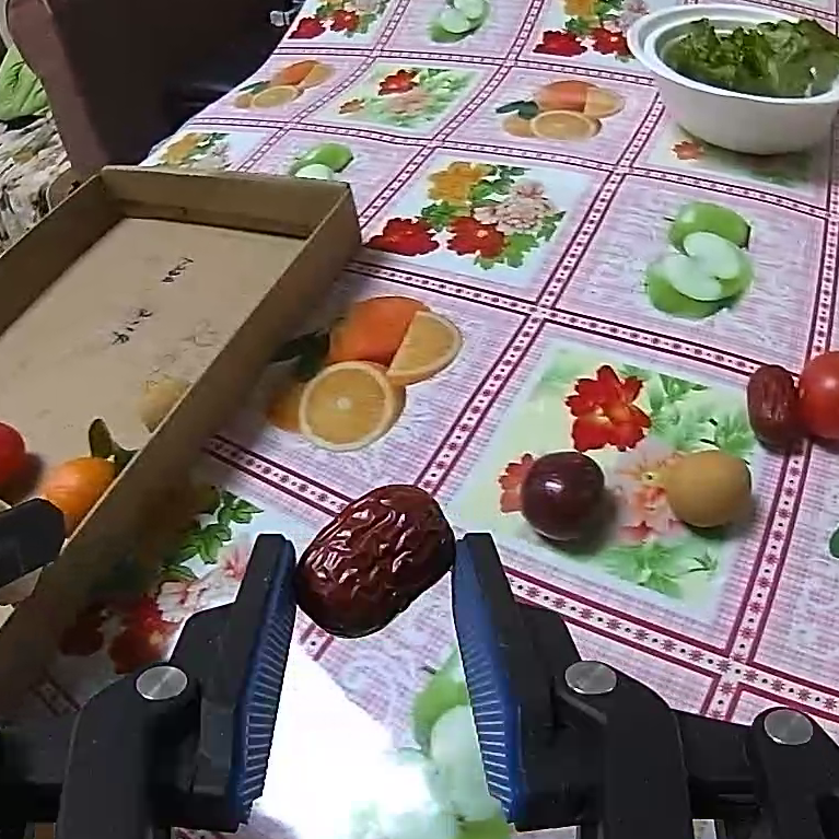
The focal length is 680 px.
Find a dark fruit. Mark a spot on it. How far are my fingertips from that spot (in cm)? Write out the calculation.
Where the fingertips would meet: at (375, 566), depth: about 12.9 cm
Dark fruit: at (567, 485), depth: about 20.3 cm
Forward = object depth - fingertip depth = 20.3 - 12.9 = 7.4 cm
Right of the fingertips: about 6.1 cm
Down from the fingertips: about -0.4 cm
Distance = sqrt(forward^2 + right^2 + down^2) = sqrt(7.4^2 + 6.1^2 + (-0.4)^2) = 9.6 cm
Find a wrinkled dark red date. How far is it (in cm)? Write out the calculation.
Location: (384, 548)
Edge pixels: (311, 619), (435, 501)
Size in the image = sqrt((435 - 311)^2 + (619 - 501)^2) = 171 px
Real size: about 3.0 cm
Distance = focal length * real size / size in the image = 680 * 3.0 / 171 = 11.9 cm
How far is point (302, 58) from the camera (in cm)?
55.6
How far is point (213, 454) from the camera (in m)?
0.27
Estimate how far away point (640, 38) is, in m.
0.35
